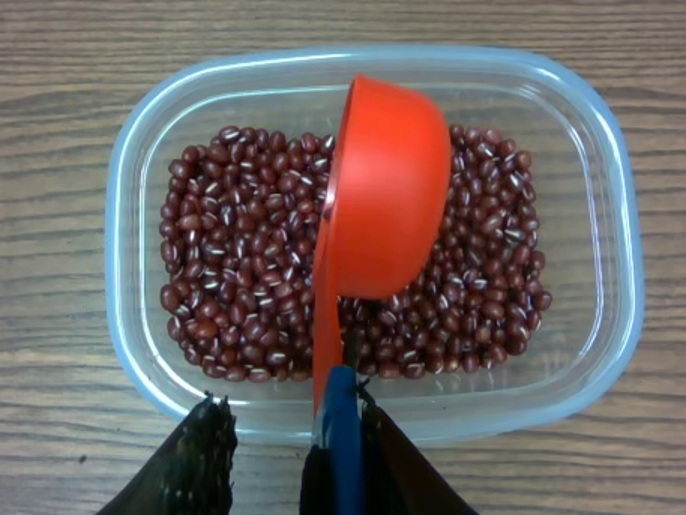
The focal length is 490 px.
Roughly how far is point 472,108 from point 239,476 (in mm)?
192

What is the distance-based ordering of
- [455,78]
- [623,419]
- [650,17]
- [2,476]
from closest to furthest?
[455,78] < [2,476] < [623,419] < [650,17]

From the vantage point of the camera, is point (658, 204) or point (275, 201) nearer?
point (275, 201)

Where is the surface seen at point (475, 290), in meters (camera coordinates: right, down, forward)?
(0.048, 0.012, 0.185)

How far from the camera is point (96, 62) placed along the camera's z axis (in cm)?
21.7

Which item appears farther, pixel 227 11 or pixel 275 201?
pixel 227 11

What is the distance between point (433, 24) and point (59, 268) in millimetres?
205

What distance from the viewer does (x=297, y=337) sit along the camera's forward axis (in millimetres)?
164

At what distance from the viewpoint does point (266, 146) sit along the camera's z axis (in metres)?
0.177

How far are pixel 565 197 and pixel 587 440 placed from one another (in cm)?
10.6

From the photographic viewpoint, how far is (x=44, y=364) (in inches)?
7.91

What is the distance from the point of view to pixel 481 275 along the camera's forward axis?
0.186 metres

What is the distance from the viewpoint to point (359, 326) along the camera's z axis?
0.567 ft

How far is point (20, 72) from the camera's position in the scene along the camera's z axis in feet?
0.699

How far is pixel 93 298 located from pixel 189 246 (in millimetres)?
74

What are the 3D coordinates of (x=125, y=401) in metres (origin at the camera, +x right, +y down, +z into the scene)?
(-0.094, 0.062, 0.202)

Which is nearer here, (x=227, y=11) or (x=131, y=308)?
(x=131, y=308)

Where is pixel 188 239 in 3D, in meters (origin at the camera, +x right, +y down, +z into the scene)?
(-0.054, -0.006, 0.164)

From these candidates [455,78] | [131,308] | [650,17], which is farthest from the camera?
[650,17]

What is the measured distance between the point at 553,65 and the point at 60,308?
212 mm

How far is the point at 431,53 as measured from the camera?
0.151 m

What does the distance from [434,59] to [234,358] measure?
0.377ft

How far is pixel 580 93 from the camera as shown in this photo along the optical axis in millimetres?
154
